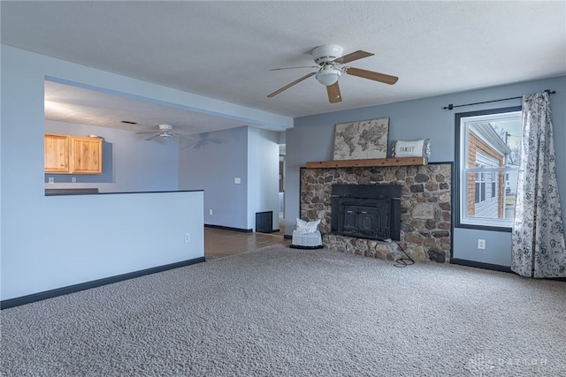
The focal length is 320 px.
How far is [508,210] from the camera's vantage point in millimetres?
4086

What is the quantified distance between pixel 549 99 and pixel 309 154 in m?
3.38

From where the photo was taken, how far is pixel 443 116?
4.39 metres

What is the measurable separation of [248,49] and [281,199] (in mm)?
6961

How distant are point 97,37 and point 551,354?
4087 millimetres

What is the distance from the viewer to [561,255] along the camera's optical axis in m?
3.55

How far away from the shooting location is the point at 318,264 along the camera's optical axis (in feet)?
14.0

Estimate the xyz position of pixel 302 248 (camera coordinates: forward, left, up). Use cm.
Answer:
(519, -31, -98)

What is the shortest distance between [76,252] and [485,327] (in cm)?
376

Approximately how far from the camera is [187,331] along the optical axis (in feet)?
7.77

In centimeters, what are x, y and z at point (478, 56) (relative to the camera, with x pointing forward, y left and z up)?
(303, -186, 126)

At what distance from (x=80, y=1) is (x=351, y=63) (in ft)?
7.66

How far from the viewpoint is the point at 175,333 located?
234cm

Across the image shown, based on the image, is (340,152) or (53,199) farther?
(340,152)

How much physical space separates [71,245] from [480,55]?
4.38 meters

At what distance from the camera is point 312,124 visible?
575cm

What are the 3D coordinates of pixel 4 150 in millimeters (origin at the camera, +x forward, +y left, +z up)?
(2766, 2409, 329)

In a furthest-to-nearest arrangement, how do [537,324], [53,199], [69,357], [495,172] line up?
[495,172] → [53,199] → [537,324] → [69,357]

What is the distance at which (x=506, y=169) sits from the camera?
4.07 m

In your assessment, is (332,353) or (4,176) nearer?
(332,353)

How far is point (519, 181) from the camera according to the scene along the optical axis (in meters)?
3.78

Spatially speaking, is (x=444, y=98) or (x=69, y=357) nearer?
(x=69, y=357)

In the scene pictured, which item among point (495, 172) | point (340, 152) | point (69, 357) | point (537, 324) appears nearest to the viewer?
point (69, 357)
